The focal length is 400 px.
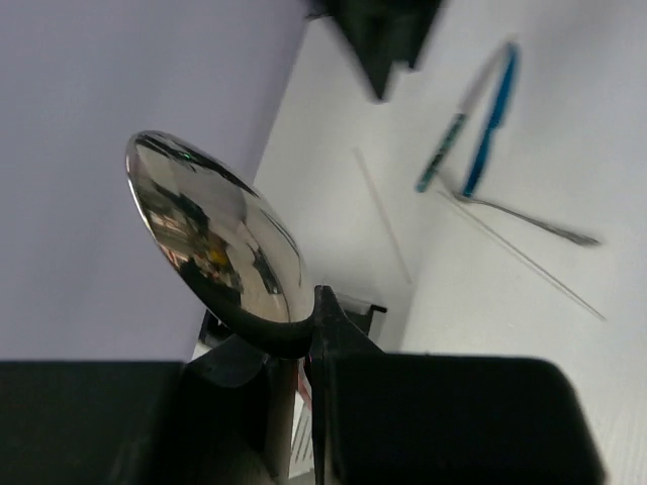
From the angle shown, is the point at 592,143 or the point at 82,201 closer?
the point at 592,143

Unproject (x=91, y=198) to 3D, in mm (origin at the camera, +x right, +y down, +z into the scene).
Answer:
(-315, -69, 542)

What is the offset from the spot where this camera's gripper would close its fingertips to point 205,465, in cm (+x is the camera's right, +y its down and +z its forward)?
(-1.0, 1.2, -9.6)

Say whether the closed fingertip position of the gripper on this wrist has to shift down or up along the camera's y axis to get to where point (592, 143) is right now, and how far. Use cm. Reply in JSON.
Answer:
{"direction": "up", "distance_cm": 12.9}

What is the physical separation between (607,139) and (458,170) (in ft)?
0.513

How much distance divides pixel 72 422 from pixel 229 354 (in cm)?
5.2

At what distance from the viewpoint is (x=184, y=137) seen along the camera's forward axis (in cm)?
62.9

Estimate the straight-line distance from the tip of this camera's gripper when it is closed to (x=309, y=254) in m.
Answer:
0.463

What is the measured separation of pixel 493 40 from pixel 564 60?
99 millimetres

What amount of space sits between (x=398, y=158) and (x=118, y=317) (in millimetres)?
484

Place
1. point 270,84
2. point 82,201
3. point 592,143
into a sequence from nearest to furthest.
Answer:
point 592,143 → point 82,201 → point 270,84

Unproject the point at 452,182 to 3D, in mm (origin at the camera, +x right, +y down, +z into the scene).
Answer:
(170, -85, 504)

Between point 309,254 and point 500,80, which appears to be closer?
point 500,80

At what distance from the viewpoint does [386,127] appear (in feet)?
1.927

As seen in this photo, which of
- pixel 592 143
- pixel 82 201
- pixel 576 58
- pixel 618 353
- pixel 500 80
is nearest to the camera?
pixel 618 353

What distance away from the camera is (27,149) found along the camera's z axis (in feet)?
1.562

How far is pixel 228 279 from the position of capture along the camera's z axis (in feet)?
0.282

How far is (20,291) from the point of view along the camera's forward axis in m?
0.498

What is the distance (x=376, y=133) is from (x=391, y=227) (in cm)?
15.5

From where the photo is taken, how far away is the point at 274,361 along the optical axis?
0.098 m

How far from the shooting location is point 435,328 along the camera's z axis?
47.1 centimetres

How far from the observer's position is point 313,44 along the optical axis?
0.733m

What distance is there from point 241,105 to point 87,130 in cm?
26.4

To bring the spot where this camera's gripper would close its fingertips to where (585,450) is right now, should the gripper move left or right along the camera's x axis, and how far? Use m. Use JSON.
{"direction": "right", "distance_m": 0.026}

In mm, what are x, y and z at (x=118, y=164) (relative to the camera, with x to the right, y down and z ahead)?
(-287, -121, 562)

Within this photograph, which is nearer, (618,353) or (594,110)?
(618,353)

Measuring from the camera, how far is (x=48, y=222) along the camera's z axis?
0.508 meters
